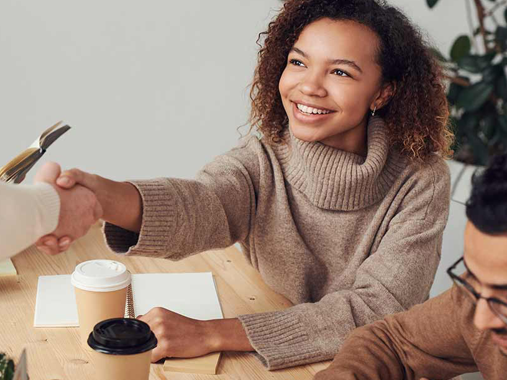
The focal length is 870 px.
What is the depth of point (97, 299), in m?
1.372
